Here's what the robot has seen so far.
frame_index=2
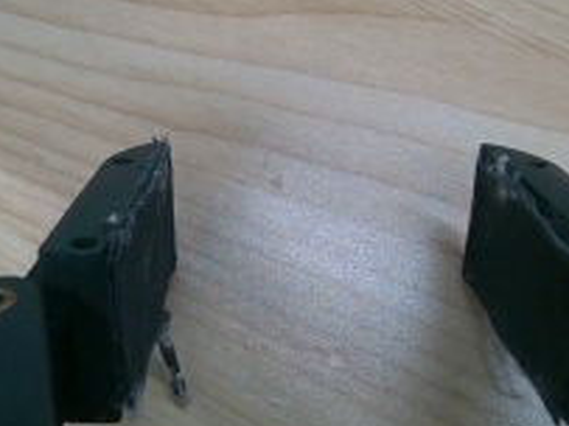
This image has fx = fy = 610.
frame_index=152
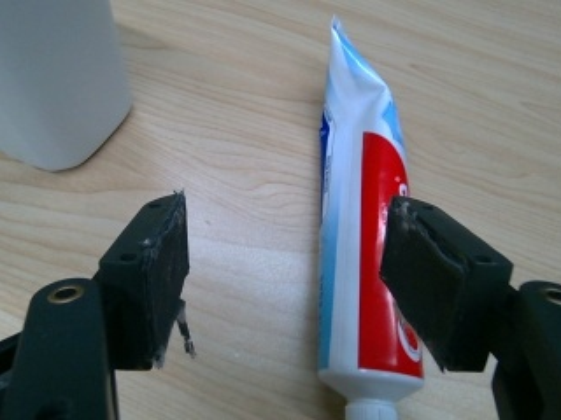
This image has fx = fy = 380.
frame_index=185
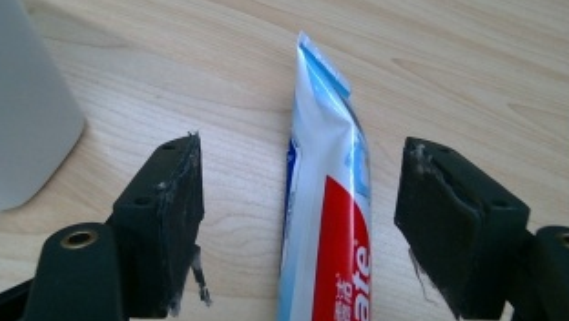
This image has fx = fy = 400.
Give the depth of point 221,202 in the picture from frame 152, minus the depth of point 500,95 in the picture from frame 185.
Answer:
-5.5 centimeters
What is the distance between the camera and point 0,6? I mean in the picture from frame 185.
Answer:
12.6 centimeters
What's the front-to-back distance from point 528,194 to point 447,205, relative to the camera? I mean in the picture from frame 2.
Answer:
3.4 centimeters
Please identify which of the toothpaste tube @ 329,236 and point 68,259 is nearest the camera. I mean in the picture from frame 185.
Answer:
Point 68,259
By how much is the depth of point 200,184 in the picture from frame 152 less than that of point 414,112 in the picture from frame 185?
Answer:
4.0 centimeters
